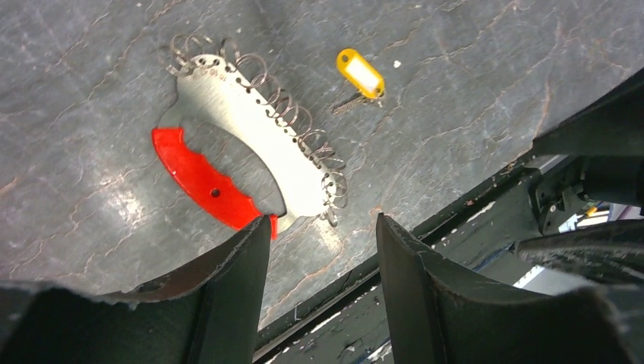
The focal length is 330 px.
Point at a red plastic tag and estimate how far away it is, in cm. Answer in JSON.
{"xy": [201, 178], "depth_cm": 23.5}
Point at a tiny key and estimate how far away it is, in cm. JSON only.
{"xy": [348, 102], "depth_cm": 27.5}
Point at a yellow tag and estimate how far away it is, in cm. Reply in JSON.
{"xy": [360, 72], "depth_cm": 27.1}
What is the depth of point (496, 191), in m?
0.365
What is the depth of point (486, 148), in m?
0.346
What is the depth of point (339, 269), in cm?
29.5
